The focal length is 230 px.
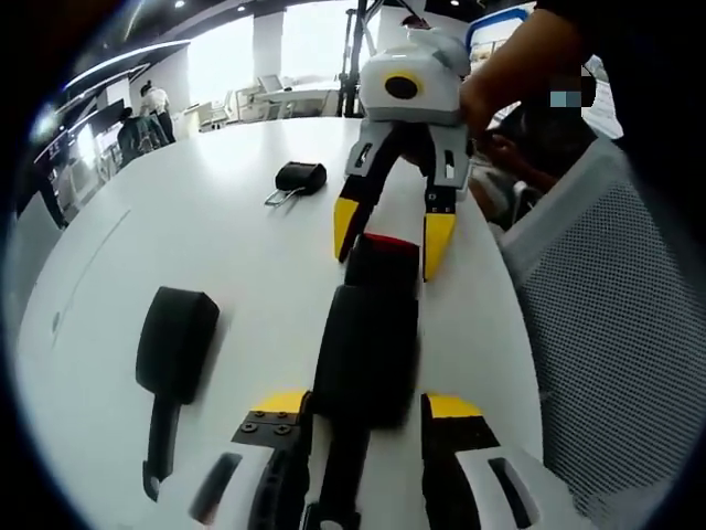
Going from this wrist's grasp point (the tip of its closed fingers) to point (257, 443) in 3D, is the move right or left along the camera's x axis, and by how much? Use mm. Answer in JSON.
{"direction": "left", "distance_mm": 34}

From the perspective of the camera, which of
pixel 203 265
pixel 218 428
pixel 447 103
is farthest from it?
pixel 203 265

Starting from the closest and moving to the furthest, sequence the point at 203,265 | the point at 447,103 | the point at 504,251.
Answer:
1. the point at 447,103
2. the point at 203,265
3. the point at 504,251

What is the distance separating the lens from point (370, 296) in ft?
0.410

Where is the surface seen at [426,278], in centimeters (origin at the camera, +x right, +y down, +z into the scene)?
(4.4, -0.2, 15.9)

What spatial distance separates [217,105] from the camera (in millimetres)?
2346

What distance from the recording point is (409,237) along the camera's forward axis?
0.204 meters

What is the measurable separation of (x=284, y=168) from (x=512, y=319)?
273 millimetres

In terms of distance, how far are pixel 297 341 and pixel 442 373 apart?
0.303 feet

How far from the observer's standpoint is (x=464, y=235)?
215mm

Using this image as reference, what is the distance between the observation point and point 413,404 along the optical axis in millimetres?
119

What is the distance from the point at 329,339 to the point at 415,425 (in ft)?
0.227

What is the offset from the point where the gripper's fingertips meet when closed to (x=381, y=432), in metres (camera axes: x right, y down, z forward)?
(0.006, 0.023, -0.008)

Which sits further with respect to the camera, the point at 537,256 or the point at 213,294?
the point at 537,256

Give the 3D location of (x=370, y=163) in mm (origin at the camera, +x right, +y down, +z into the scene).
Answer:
(6, -95, 173)

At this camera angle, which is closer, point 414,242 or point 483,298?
point 483,298

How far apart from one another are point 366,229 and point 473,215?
0.432 feet

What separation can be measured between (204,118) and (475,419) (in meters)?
4.370

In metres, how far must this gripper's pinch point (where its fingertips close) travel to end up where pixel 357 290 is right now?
0.055

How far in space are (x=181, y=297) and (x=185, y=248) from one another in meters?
0.095

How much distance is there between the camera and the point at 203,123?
2429mm

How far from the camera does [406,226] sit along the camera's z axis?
8.39 inches

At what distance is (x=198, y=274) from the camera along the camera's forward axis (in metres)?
0.160

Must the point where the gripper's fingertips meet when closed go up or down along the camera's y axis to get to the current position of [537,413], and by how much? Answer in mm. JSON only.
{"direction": "down", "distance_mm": 35}

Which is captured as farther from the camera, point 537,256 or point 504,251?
point 504,251

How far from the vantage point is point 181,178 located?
0.899 ft

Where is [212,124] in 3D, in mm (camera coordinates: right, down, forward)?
(-2373, -2473, 2475)
